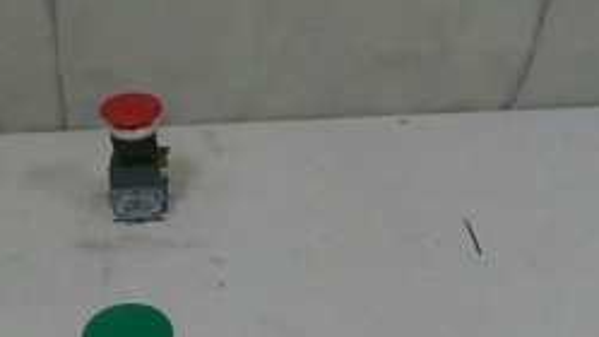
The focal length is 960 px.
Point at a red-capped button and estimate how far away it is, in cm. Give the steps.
Position in the image: (135, 109)
Endpoints: (99, 111), (159, 111)
Size in pixels = 159 - 99 = 60 px
Actual size ≈ 3.6 cm
Distance from the camera = focal length × actual size / size in pixels = 960 × 3.6 / 60 = 57.6 cm
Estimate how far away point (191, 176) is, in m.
0.655
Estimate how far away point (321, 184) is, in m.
0.642
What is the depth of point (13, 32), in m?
0.655
